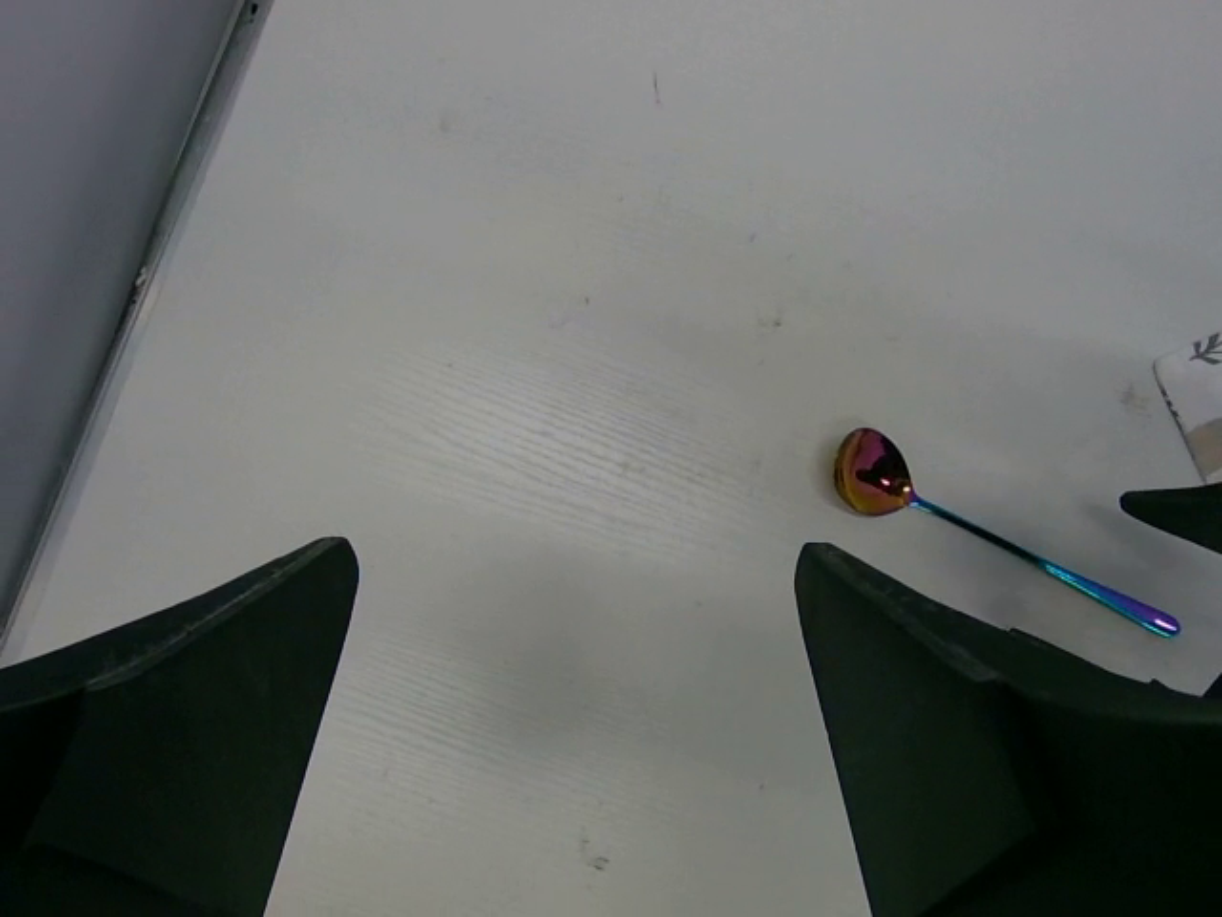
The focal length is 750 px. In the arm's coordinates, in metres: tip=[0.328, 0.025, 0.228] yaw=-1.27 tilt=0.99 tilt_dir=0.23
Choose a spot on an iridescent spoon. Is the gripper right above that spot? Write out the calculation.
Iridescent spoon: at (871, 469)
Where the gripper would land: (548, 552)
Error right in the image ≈ 0.149 m
Error up in the image ≈ 0.040 m
Image right, in the arm's axes = (cos(yaw), sin(yaw)) = (cos(-1.27), sin(-1.27)) = (0.296, -0.955)
Image up, in the arm's axes = (-sin(yaw), cos(yaw)) = (0.955, 0.296)
Move = error right * image right + error up * image up = 0.149 * (0.296, -0.955) + 0.040 * (0.955, 0.296) = (0.082, -0.130) m
New position = tip + move = (0.328, 0.025) + (0.082, -0.130) = (0.410, -0.105) m
Distance to move = sqrt(0.082^2 + (-0.130)^2) = 0.154 m
Lined up (within 0.02 m)? 0.154 >= 0.02, so no
